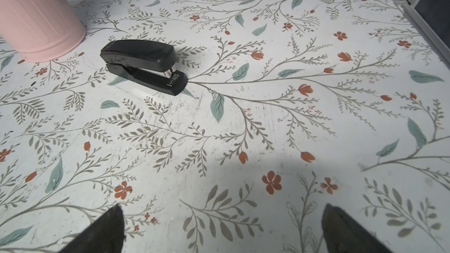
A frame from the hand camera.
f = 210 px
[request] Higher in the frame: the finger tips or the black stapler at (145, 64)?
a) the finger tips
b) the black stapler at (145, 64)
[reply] b) the black stapler at (145, 64)
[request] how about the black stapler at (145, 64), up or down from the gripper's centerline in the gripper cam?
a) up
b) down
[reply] a) up
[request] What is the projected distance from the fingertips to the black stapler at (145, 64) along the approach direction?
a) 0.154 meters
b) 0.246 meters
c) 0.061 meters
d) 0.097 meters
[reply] a) 0.154 meters
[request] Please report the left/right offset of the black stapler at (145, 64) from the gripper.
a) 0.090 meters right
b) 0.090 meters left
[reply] b) 0.090 meters left
